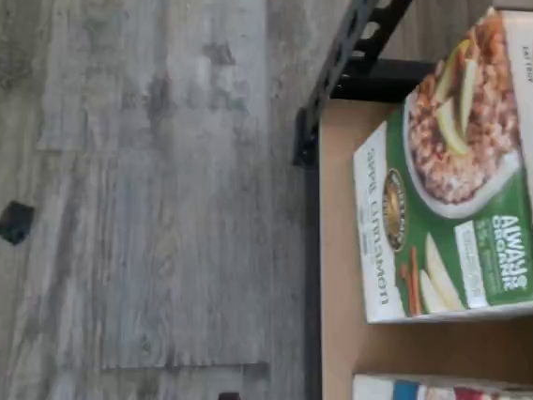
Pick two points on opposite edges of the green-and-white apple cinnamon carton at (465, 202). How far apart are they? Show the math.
Actual size ≈ 12.9 cm
Edges: (465, 38), (465, 315)
Size in the image = 315 − 38 = 277 px
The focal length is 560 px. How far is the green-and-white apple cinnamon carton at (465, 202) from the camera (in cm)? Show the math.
Depth = focal length × actual size ÷ size in the image = 560 × 12.9 ÷ 277 = 26.1 cm
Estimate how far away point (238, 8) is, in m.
0.551
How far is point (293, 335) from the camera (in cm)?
46.9
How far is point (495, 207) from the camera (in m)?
0.232
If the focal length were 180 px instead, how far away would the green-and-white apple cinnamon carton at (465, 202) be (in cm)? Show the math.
Depth = focal length × actual size ÷ size in the image = 180 × 12.9 ÷ 277 = 8.4 cm
